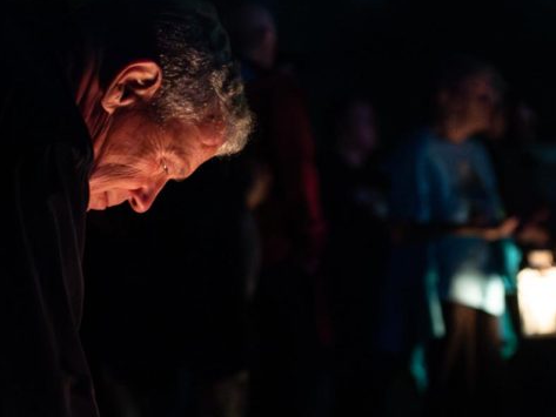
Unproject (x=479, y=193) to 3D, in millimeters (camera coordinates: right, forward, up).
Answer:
(809, 8194, 61)

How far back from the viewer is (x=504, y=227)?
8.13m

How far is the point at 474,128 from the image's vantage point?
8206 mm

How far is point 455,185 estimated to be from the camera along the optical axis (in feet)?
26.8

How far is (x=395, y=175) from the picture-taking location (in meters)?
8.32

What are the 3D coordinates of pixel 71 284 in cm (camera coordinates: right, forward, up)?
(-27, 267, -10)

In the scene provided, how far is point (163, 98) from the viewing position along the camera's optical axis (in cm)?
293

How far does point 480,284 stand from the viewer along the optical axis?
26.5 feet

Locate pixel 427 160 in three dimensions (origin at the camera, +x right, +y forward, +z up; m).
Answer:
(0.60, 8.18, 0.19)

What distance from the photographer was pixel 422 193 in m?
8.20

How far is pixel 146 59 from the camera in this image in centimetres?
288

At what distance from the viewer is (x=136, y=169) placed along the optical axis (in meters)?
3.03
